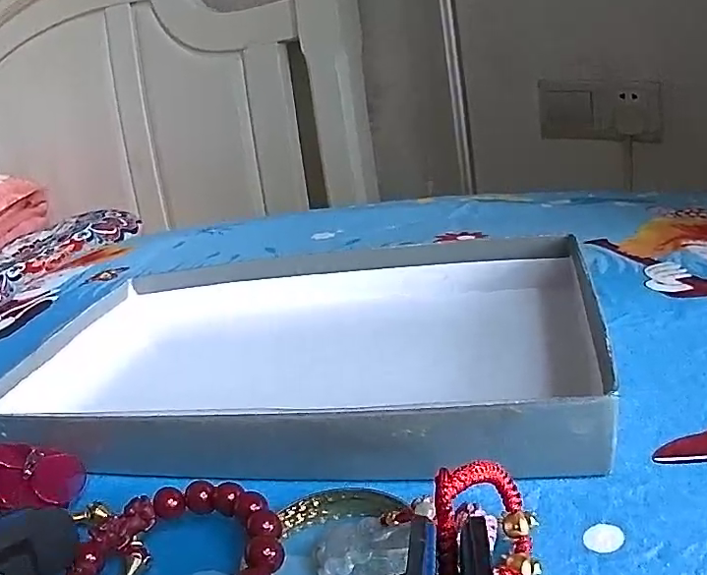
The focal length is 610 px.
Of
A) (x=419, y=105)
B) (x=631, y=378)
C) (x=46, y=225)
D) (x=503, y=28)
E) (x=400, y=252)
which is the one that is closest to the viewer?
(x=631, y=378)

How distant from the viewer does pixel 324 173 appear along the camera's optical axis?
37.36 inches

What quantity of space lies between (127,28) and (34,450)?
104.7cm

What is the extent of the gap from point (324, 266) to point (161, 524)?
7.82 inches

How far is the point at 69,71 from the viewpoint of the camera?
1147mm

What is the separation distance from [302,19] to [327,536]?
2.798ft

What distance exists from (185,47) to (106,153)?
1.001 feet

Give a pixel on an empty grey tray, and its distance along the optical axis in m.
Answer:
[337,438], 0.200 m

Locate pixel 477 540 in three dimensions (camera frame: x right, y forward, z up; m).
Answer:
(0.023, 0.104, -0.047)

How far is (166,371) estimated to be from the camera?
0.319 metres

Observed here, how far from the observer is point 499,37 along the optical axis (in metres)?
0.820

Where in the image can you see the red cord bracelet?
(475,488)

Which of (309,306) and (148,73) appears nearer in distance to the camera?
(309,306)

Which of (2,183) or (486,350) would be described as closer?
(486,350)

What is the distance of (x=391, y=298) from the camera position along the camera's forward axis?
0.346 metres

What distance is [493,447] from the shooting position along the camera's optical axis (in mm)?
188

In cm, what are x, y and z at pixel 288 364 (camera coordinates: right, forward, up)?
(-3.3, 30.0, -3.8)

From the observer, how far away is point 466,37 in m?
0.841

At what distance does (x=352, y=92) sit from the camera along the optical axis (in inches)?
35.52
